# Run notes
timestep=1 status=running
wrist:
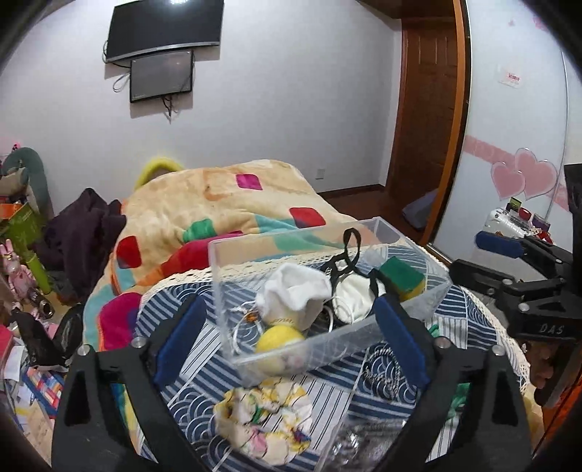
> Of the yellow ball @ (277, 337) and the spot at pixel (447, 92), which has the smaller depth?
the yellow ball @ (277, 337)
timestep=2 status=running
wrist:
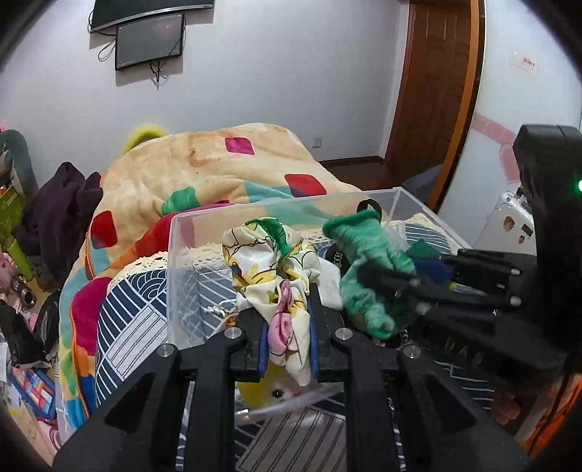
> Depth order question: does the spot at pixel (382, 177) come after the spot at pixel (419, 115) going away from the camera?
yes
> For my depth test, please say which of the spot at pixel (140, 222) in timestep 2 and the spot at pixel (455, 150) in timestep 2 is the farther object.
the spot at pixel (455, 150) in timestep 2
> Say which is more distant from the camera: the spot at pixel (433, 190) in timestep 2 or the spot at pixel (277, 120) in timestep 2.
the spot at pixel (277, 120) in timestep 2
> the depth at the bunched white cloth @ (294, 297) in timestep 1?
19.7 cm
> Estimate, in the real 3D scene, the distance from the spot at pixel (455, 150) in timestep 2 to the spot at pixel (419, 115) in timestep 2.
91.1 cm
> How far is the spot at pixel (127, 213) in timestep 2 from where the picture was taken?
41.7 cm
